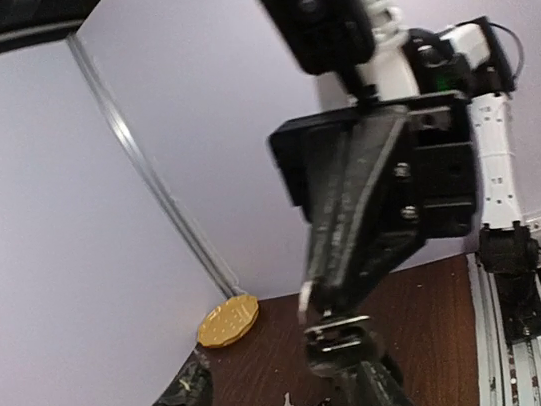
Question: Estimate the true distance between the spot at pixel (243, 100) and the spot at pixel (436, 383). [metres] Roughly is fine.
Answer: about 0.65 metres

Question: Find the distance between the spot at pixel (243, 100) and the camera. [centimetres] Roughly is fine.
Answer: about 71 centimetres

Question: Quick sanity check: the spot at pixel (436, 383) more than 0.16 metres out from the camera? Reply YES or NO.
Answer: YES

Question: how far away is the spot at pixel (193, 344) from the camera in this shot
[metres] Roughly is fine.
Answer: about 0.86 metres

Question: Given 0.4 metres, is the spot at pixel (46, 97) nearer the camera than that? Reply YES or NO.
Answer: NO

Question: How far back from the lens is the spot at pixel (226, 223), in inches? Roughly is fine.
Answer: about 36 inches

